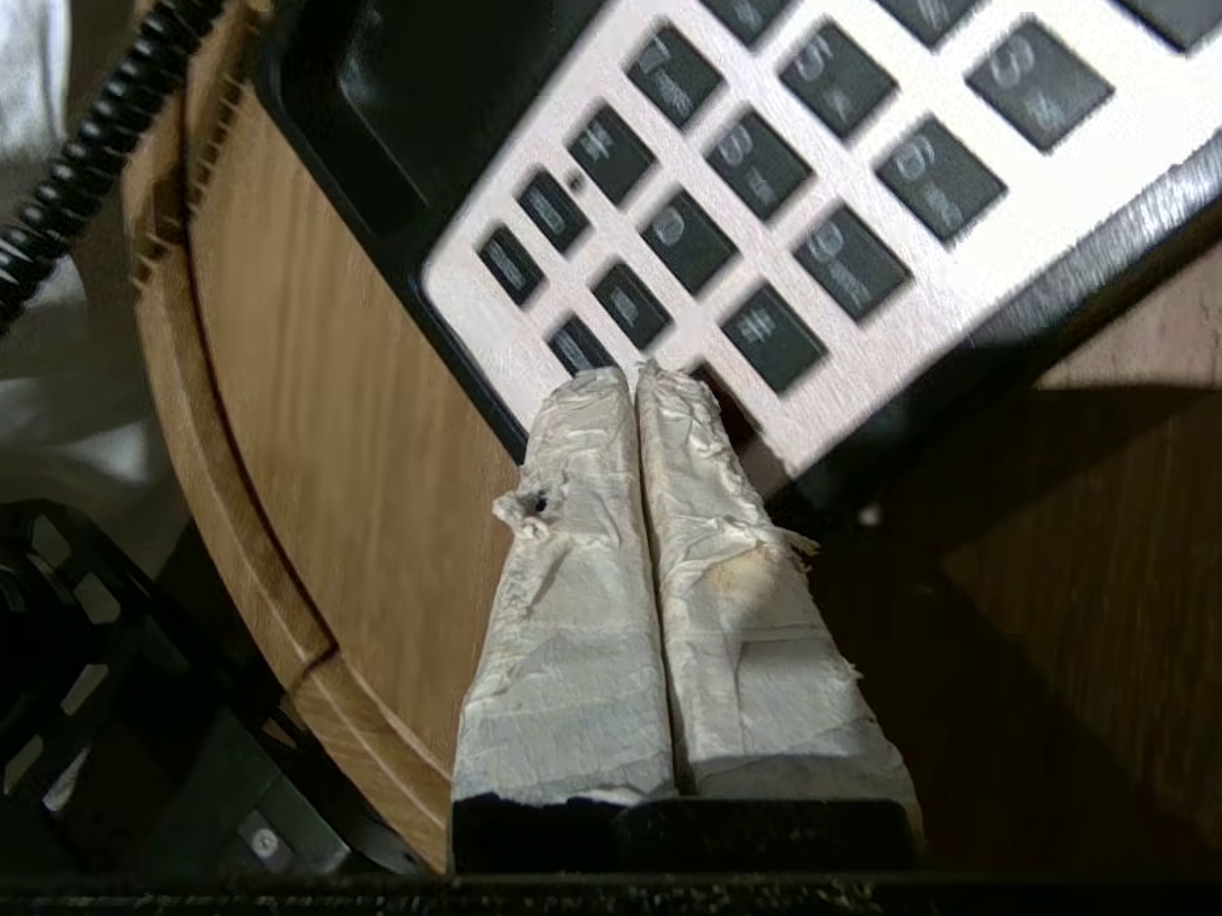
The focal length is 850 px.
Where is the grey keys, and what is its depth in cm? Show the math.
Location: (750, 168)
Edges: (725, 133), (788, 196)
Size in the image = sqrt((788 - 725)^2 + (196 - 133)^2) = 89 px
Physical size: about 1.4 cm
Distance = focal length * physical size / size in the image = 850 * 1.4 / 89 = 13.4 cm
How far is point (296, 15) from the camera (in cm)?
17.6
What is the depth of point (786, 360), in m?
0.12
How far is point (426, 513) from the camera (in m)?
0.21
